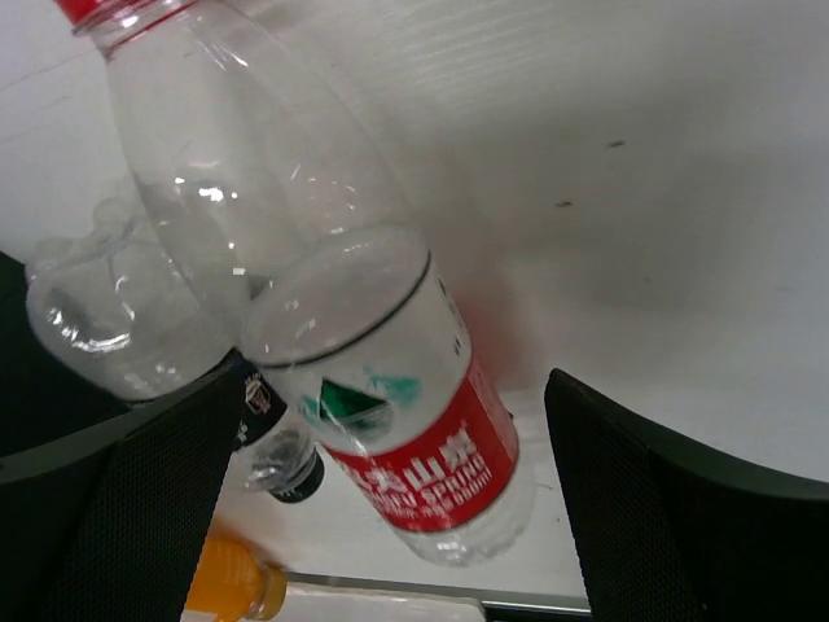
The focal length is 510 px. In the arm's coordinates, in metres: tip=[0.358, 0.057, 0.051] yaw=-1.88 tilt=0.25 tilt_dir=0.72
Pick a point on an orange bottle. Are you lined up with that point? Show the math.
Orange bottle: at (235, 586)
Going straight down, the gripper lands at: (393, 375)
Error right in the image ≈ -0.132 m
Error up in the image ≈ -0.290 m
Image right, in the arm's axes = (cos(yaw), sin(yaw)) = (cos(-1.88), sin(-1.88)) = (-0.304, -0.953)
Image up, in the arm's axes = (-sin(yaw), cos(yaw)) = (0.953, -0.304)
Move = error right * image right + error up * image up = -0.132 * (-0.304, -0.953) + (-0.290) * (0.953, -0.304) = (-0.236, 0.214) m
Target = tip + move = (0.358, 0.057) + (-0.236, 0.214) = (0.122, 0.271) m
Length of the move = sqrt((-0.236)^2 + 0.214^2) = 0.319 m
Lined up (within 0.02 m)? 0.319 >= 0.02, so no
